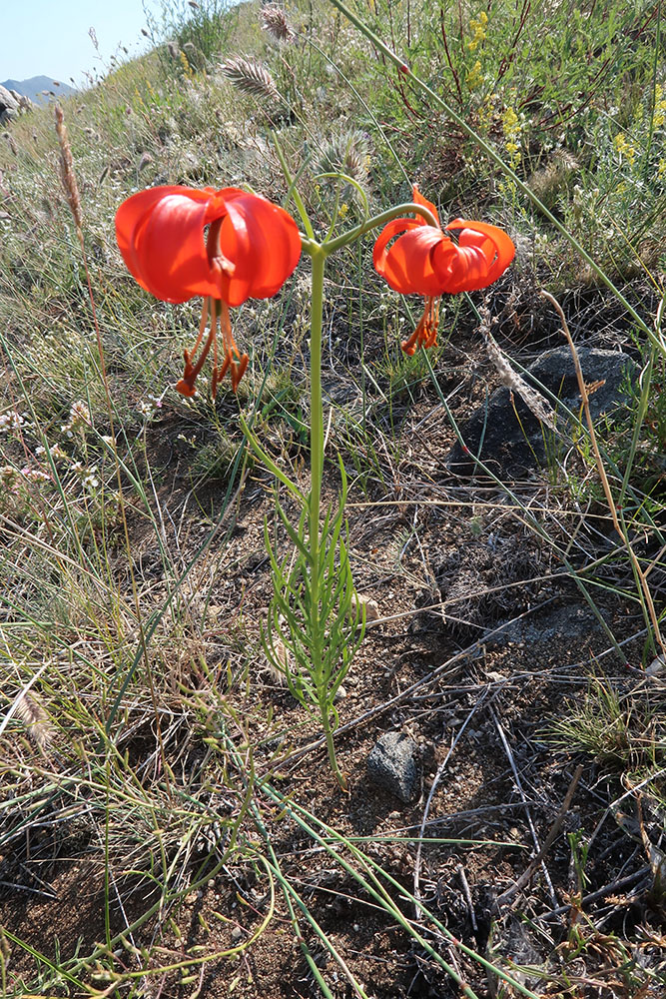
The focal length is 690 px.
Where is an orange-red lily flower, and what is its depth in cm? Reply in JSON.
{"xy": [208, 260], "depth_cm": 16.8}
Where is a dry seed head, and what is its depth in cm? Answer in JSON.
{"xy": [68, 169], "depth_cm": 25.4}
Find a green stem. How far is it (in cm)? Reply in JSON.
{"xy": [317, 498], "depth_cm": 23.1}
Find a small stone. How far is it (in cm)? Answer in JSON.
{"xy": [394, 765], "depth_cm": 27.9}
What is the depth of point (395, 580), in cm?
34.9
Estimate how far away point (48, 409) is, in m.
0.512
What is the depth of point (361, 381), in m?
0.440
